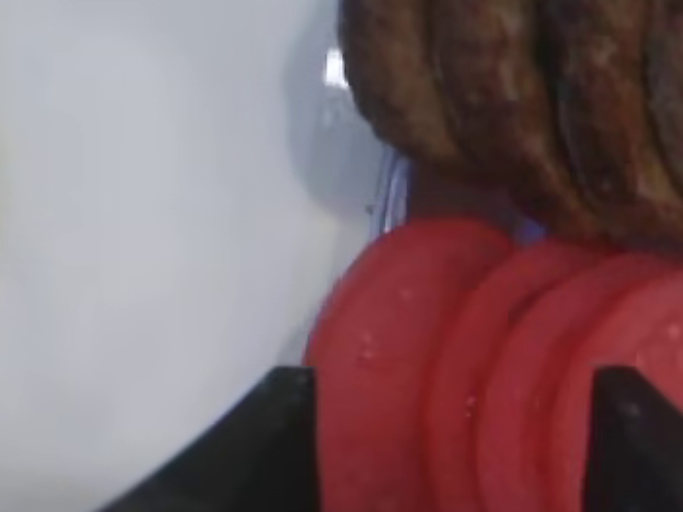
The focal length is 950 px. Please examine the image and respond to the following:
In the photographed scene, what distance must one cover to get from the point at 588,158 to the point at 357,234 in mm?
80

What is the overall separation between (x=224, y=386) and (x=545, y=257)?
96mm

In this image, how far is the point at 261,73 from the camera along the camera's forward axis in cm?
26.4

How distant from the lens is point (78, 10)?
0.276 m

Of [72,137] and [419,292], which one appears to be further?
[72,137]

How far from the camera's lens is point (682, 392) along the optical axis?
0.210m

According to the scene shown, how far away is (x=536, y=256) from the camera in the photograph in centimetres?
21.4

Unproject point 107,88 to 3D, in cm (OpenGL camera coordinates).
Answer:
(-6.4, 4.6, -27.2)

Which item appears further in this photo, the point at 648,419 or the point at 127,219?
the point at 127,219

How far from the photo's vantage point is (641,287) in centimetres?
20.6

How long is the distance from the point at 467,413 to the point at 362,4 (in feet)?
0.290

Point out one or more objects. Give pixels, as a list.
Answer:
- tomato slices (576,411)

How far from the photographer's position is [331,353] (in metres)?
0.193

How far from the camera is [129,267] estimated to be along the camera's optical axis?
0.876 feet

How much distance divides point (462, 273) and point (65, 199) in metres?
0.120

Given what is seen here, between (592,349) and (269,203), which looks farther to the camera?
(269,203)

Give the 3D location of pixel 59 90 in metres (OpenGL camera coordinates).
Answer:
(-0.077, 0.046, -0.275)

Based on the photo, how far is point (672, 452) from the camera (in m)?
0.091
